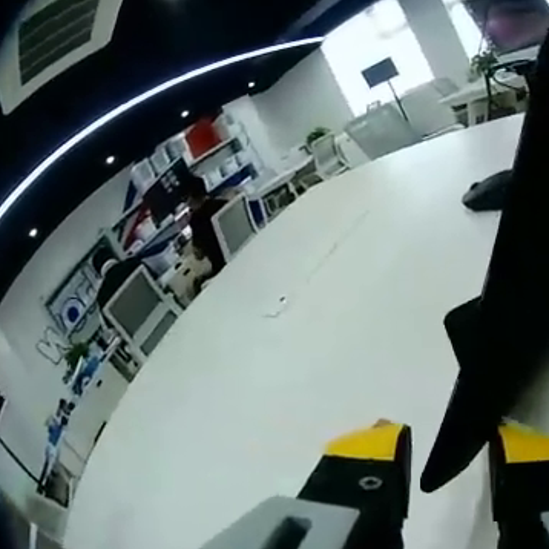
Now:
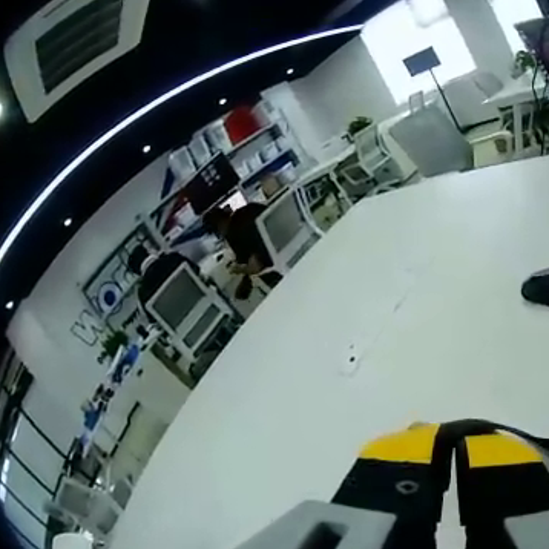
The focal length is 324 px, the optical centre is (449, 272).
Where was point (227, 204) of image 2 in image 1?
[185, 213]
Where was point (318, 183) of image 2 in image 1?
[276, 194]
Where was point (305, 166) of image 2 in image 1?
[264, 178]
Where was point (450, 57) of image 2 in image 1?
[407, 67]
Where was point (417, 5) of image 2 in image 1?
[378, 16]
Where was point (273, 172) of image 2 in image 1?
[233, 186]
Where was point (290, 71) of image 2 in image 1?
[252, 84]
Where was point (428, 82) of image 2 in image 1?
[386, 92]
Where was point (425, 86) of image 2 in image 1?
[383, 96]
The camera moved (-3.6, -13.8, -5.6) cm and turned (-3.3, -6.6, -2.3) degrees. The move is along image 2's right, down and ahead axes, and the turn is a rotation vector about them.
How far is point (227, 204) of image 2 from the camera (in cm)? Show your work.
In image 1: (185, 213)
Lens distortion: too large to triangulate
Depth by eye ≈ 239.0 cm
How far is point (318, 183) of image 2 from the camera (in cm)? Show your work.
In image 1: (276, 194)
Lens distortion: too large to triangulate
Depth by eye ≈ 423.2 cm
